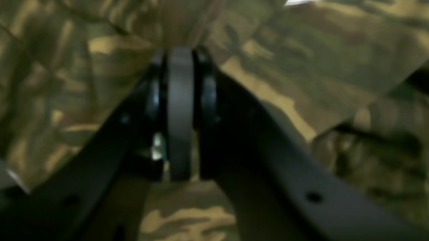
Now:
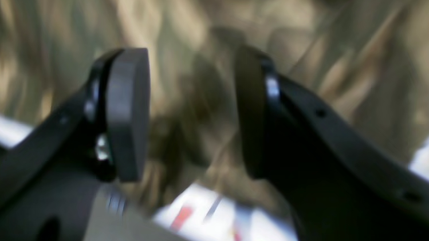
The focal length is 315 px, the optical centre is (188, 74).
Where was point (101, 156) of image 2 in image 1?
on the gripper
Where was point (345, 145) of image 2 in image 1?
on the gripper
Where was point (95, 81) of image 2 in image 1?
on the gripper
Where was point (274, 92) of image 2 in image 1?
on the gripper
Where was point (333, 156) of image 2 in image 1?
on the gripper
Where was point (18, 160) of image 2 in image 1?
on the gripper
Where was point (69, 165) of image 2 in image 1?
on the gripper
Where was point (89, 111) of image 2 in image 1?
on the gripper
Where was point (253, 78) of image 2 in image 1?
on the gripper
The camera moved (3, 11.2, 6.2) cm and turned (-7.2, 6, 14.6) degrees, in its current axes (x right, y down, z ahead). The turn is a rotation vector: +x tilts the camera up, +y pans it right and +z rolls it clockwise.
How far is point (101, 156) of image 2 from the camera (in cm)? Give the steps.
Match in image 1: it moves with the camera, so can't triangulate
Depth ~ 8.8 cm
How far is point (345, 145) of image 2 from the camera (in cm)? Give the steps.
Match in image 1: it moves with the camera, so can't triangulate
Depth ~ 6.7 cm
